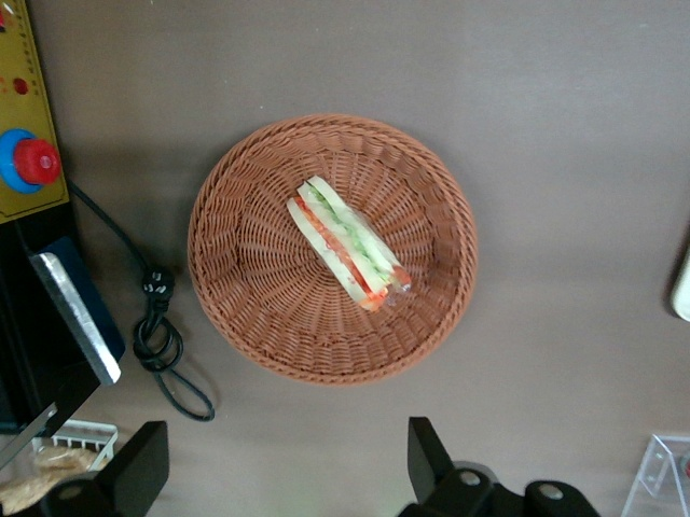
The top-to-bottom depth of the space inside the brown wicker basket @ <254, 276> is 43mm.
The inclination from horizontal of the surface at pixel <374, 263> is 48°.
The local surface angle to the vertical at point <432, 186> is 27°.
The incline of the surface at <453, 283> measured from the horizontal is 59°.
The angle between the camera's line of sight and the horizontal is 70°.
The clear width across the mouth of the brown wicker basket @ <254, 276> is 270mm.
